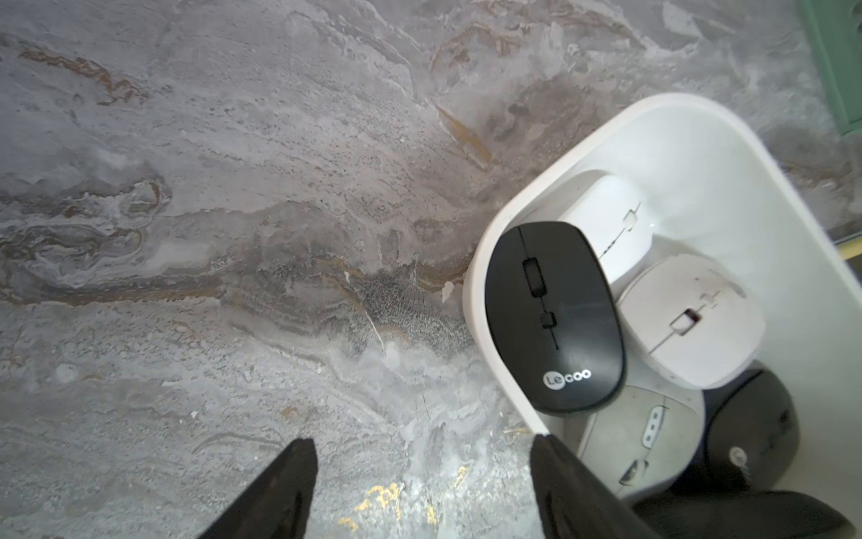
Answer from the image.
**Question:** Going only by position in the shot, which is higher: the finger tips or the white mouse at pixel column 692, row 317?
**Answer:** The white mouse at pixel column 692, row 317.

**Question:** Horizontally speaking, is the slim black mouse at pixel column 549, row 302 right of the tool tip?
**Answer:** Yes.

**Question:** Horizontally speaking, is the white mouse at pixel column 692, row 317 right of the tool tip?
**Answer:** Yes.

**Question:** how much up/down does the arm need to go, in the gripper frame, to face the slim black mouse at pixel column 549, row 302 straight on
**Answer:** Up: 0.7 inches.

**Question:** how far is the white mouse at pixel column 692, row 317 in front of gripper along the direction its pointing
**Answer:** 2.4 inches.

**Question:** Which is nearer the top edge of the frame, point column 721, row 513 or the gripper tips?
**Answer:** The gripper tips.

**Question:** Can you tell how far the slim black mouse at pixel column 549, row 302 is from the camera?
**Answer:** 5.3 inches.

